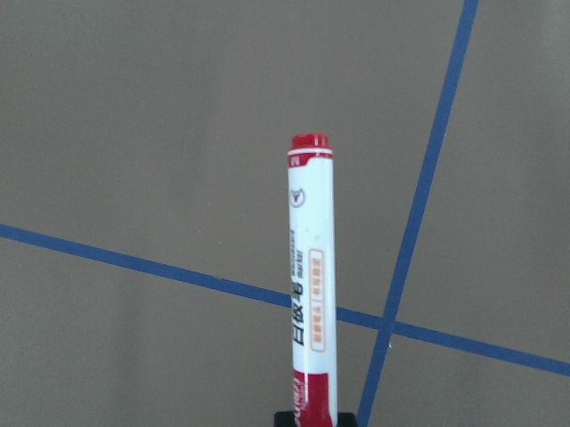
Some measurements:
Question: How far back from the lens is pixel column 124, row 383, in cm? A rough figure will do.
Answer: Looking through the camera, pixel column 124, row 383 is about 33 cm away.

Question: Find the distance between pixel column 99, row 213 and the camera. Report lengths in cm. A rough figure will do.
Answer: Seen from the camera, pixel column 99, row 213 lies at a depth of 32 cm.

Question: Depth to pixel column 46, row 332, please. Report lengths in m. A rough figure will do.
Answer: Pixel column 46, row 332 sits 0.33 m from the camera.

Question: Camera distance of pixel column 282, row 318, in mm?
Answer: Relative to the camera, pixel column 282, row 318 sits at a depth of 320 mm.

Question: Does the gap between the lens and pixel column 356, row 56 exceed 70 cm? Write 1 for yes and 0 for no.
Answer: 0

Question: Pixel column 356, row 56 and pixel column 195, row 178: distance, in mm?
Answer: Measured in 3D, the distance from pixel column 356, row 56 to pixel column 195, row 178 is 151 mm.

